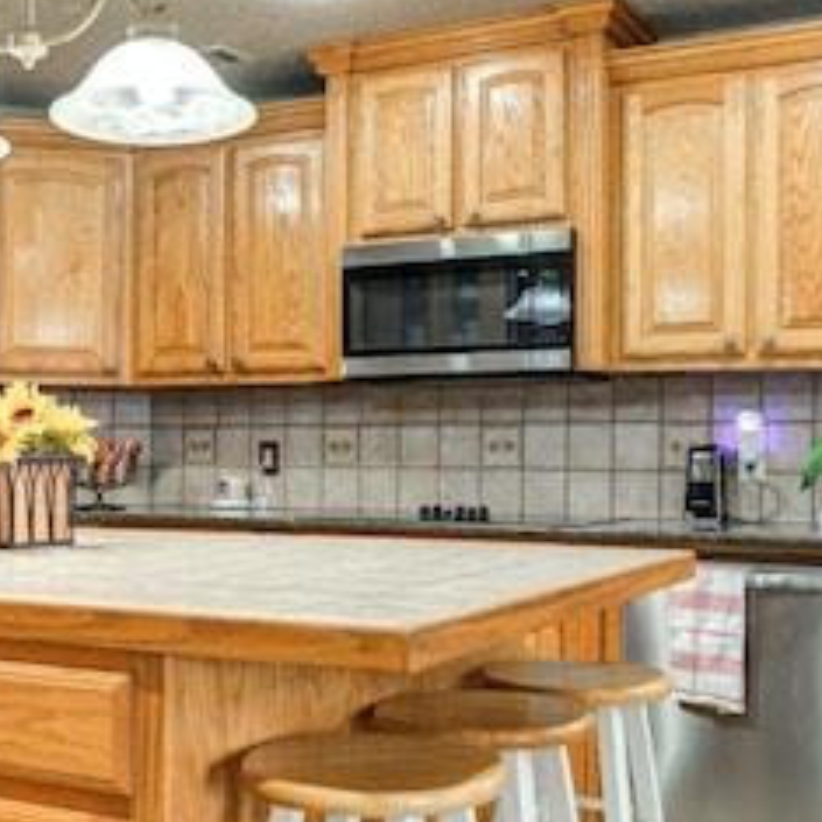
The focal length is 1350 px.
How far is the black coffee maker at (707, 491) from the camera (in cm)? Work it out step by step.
Opposite edges: (711, 443), (707, 529)
Real span ≈ 25.0 cm
Span in the image = sqrt((711 - 707)^2 + (529 - 443)^2) = 86 px
Depth = focal length * real span / span in the image = 1350 * 25.0 / 86 = 392.4 cm
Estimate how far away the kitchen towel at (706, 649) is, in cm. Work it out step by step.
Opposite edges: (707, 565), (705, 710)
Real span ≈ 35.4 cm
Span in the image = sqrt((707 - 705)^2 + (710 - 565)^2) = 145 px
Depth = focal length * real span / span in the image = 1350 * 35.4 / 145 = 329.6 cm
